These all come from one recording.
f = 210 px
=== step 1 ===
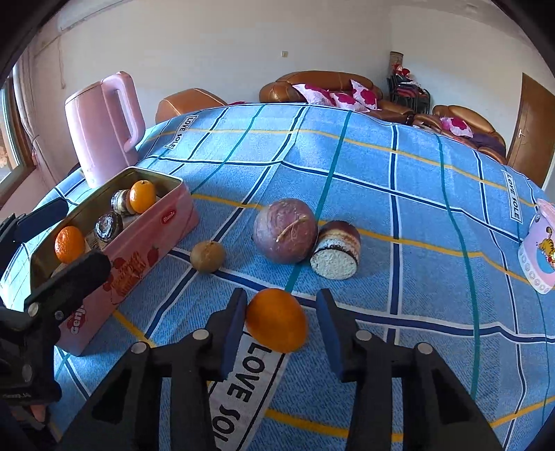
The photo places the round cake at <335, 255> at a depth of 0.136 m.
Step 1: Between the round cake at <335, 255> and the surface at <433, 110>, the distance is 3.839 m.
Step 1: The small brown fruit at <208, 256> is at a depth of 0.152 m.
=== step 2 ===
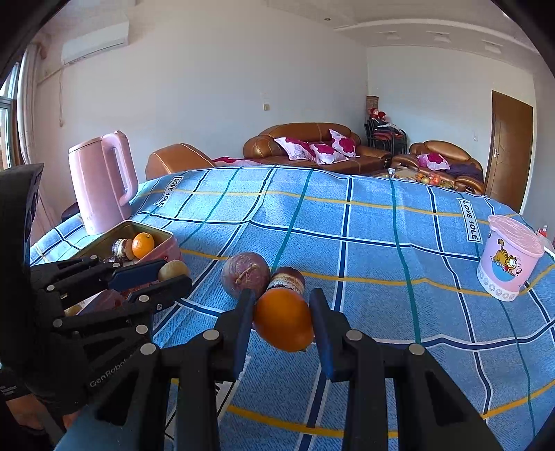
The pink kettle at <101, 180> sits 0.327 m from the camera.
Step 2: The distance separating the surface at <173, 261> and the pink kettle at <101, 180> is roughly 0.377 m.
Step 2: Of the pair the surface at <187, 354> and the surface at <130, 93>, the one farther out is the surface at <130, 93>.
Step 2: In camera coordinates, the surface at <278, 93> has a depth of 2.403 m.
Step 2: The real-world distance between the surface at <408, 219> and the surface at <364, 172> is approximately 2.575 m.
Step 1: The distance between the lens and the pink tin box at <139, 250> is 0.148 m.
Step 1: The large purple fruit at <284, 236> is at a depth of 0.134 m.
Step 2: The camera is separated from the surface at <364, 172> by 2.549 m.
